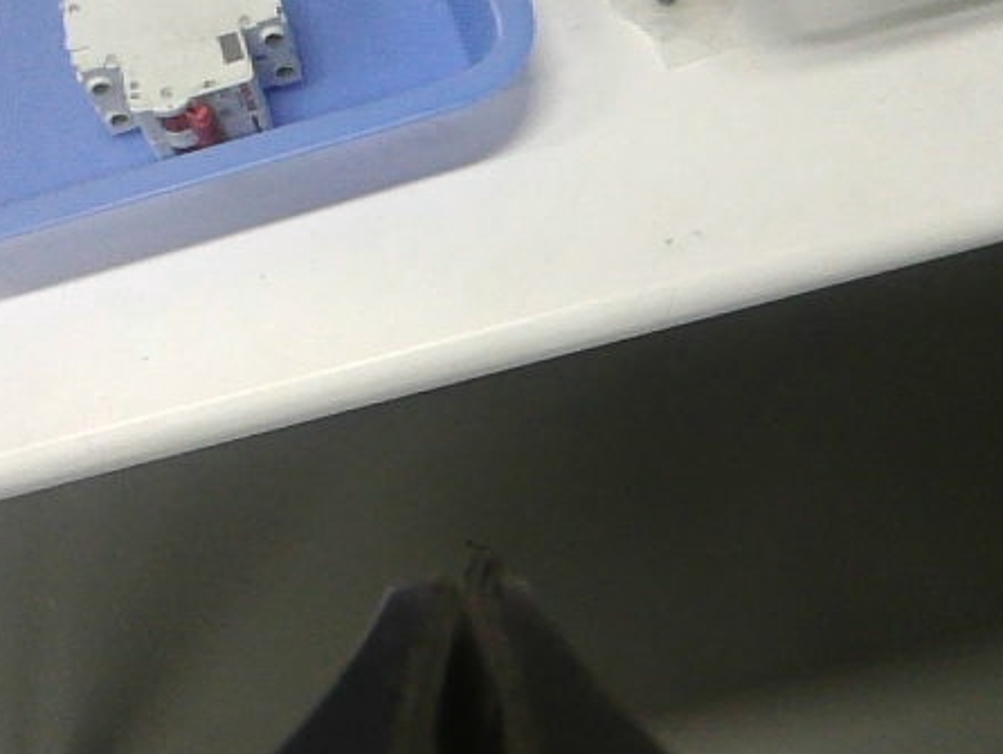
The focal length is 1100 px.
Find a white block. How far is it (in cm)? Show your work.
Pixel: (174, 57)
Edges: (81, 82), (286, 21)
Apparent size = sqrt((286 - 81)^2 + (82 - 21)^2) = 214 px
Actual size ≈ 7.4 cm
Depth = focal length * actual size / apparent size = 1100 * 7.4 / 214 = 38.0 cm
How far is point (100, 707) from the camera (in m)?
1.15
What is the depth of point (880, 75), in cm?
40.7
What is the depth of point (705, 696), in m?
1.09
